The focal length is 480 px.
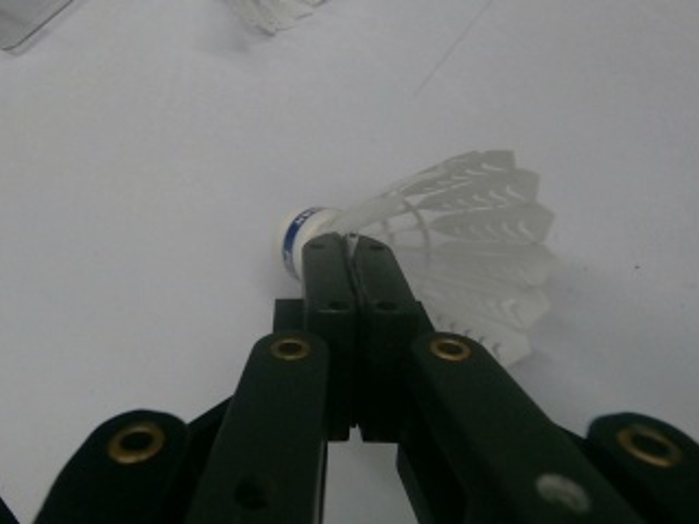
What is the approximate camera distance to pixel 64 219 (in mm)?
198

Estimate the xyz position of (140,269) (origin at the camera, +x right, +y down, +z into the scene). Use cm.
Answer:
(-8.2, 0.3, 17.8)

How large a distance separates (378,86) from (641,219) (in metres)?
0.112

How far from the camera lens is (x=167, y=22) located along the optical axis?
0.851 ft

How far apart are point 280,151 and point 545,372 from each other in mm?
128

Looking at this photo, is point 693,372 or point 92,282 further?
point 92,282

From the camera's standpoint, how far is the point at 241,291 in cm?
16.7

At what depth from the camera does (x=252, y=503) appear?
0.048 meters

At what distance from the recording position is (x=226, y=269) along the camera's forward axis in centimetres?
17.2

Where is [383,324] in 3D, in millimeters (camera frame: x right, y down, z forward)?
(6, 11, 81)

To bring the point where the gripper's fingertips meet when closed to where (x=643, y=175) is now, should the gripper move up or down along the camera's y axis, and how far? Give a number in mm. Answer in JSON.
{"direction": "up", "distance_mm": 37}

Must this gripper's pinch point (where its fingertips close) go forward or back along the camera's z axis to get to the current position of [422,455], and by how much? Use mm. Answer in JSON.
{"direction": "back", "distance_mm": 41}

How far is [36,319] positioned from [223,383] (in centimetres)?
8.6

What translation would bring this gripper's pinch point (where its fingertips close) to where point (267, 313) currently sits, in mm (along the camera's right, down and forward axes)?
(-26, 9, 48)

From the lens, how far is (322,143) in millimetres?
196

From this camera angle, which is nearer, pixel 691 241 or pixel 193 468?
pixel 193 468

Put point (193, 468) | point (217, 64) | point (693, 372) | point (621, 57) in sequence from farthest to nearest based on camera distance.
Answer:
1. point (217, 64)
2. point (621, 57)
3. point (693, 372)
4. point (193, 468)

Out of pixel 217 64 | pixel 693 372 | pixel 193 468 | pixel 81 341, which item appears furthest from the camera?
pixel 217 64

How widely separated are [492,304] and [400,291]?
0.164 feet

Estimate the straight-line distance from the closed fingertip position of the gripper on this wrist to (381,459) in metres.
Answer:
0.053

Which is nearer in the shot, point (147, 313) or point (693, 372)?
point (693, 372)

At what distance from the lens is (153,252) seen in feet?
0.594

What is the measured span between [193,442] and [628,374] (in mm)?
124

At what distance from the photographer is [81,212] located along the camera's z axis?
7.79 inches

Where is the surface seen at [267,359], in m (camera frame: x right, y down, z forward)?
(-0.013, 0.015, 0.072)

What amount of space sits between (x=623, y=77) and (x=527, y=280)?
0.367 ft

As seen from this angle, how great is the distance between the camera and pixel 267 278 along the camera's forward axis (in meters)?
0.168
